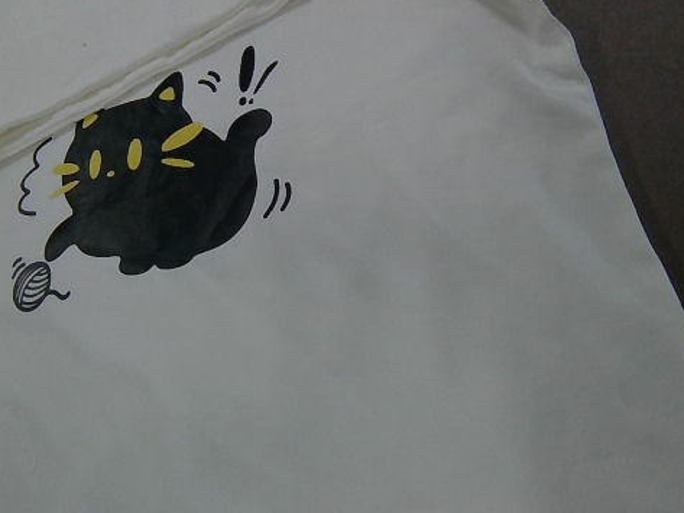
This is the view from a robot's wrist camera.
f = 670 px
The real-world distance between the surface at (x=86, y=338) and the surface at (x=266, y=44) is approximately 19.4 cm.
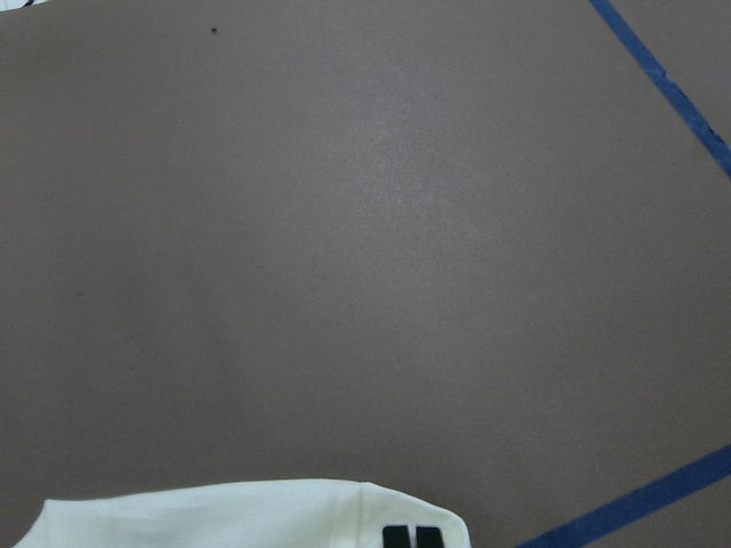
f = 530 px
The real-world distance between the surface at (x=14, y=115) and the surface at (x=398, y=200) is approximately 23.6 cm.
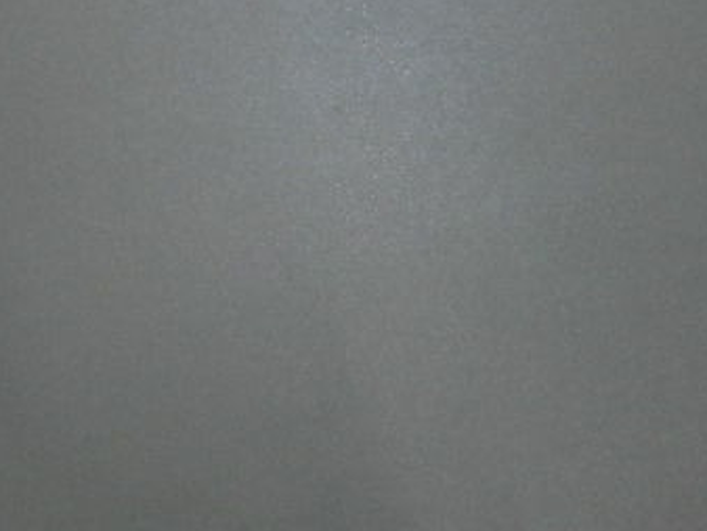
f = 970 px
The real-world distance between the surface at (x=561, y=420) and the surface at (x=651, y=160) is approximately 7.7 cm.
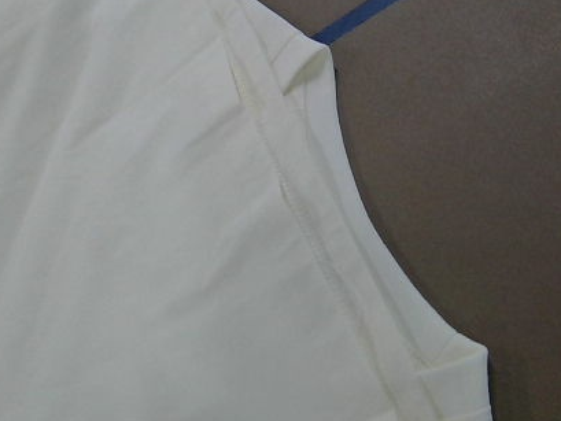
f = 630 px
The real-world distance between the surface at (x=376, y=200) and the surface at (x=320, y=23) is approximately 10.4 cm.
